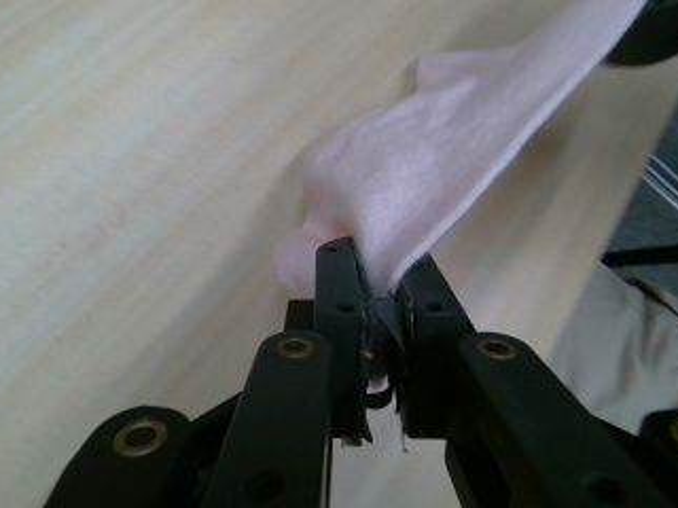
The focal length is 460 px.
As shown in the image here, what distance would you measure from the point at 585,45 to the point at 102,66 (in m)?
0.151

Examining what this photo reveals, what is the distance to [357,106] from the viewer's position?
184 millimetres

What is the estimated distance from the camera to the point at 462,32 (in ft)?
0.698

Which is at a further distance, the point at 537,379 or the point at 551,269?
the point at 551,269

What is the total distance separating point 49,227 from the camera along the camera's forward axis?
0.138 m

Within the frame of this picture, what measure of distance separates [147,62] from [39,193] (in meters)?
0.060

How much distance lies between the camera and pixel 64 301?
0.134 m

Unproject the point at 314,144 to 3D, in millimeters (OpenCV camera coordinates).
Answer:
(-9, -41, 172)

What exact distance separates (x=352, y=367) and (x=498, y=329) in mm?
111

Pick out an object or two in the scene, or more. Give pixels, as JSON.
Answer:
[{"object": "fabric tight", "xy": [378, 288]}, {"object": "sock", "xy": [431, 159]}]

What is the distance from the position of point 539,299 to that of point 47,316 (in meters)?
0.172

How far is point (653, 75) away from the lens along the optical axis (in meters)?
0.245

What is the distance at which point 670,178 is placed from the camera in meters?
1.175

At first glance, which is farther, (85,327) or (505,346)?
(85,327)

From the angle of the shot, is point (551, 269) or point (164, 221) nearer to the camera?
point (164, 221)

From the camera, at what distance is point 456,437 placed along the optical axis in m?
0.075

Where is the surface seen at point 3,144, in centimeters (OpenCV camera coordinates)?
(-10.6, -3.4, 14.1)

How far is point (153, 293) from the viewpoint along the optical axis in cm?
14.2
